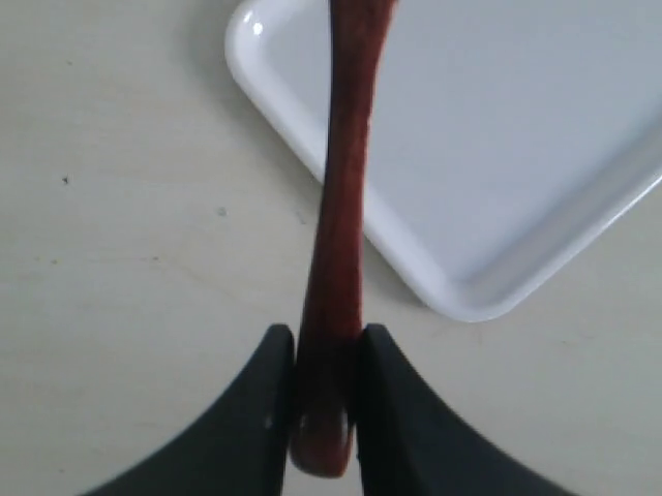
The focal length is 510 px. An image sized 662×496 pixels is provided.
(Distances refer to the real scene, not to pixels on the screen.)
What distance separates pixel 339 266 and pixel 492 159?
0.557 ft

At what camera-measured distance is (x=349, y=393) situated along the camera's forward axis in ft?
0.351

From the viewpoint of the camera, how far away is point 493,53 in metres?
0.255

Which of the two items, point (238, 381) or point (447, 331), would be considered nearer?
point (238, 381)

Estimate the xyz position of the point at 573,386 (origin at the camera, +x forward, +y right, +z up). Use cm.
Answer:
(24.7, 11.7, -7.7)

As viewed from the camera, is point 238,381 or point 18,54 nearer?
point 238,381

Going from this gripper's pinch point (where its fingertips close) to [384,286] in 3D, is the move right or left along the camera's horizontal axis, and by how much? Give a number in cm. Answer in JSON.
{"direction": "right", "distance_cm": 2.7}

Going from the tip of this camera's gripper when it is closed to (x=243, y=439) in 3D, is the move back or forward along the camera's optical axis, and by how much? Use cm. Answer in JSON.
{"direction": "back", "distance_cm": 4.8}

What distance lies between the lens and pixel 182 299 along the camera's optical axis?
243mm

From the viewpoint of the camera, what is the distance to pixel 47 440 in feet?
0.780

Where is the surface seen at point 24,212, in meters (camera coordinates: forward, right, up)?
(0.243, -0.144, 0.006)

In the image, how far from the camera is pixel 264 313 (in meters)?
0.244

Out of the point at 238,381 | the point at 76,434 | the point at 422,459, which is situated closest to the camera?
the point at 422,459

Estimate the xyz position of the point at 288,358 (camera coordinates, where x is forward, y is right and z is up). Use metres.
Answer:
(0.098, -0.008, -0.025)

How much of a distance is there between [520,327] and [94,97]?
0.766 ft

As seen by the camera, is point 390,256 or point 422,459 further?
point 390,256

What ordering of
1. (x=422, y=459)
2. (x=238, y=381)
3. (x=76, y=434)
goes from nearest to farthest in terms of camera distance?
(x=422, y=459) < (x=238, y=381) < (x=76, y=434)

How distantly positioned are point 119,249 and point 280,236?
77 millimetres

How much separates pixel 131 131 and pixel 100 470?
0.159 m

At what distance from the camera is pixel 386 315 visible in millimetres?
246

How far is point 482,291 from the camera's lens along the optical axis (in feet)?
0.799

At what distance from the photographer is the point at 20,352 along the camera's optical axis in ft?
0.786

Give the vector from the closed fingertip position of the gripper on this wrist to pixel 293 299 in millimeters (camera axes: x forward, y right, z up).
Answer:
(125, -17, -3)

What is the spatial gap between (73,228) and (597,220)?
0.813 feet

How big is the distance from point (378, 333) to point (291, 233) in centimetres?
14.1

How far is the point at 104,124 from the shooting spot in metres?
0.247

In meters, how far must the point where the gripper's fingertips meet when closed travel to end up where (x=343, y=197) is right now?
0.040
